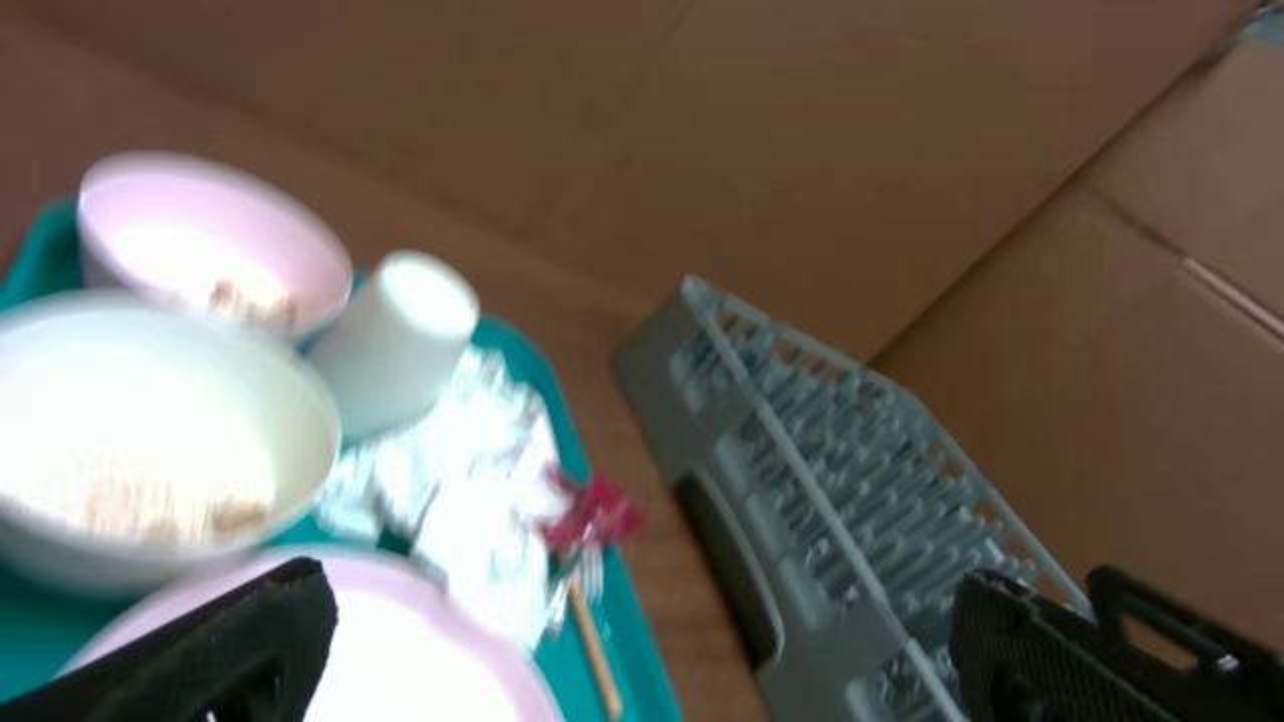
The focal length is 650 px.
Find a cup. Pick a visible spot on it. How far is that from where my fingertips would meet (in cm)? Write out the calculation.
Where the fingertips would meet: pixel (638, 593), depth ≈ 9.5 cm
Cup: pixel (386, 353), depth ≈ 32.0 cm
Forward = object depth - fingertip depth = 32.0 - 9.5 = 22.5 cm
Right of the fingertips ≈ -12.6 cm
Down from the fingertips ≈ -3.8 cm
Straight-line distance = √(forward² + right² + down²) = √(22.5² + (-12.6)² + (-3.8)²) = 26.1 cm
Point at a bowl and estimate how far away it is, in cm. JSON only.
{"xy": [131, 378], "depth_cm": 25.2}
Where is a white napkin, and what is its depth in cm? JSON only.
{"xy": [444, 482], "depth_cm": 31.2}
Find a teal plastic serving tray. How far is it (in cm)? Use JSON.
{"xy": [51, 622], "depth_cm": 20.8}
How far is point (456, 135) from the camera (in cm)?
58.8
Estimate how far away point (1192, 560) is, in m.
0.73
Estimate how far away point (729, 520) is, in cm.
47.4
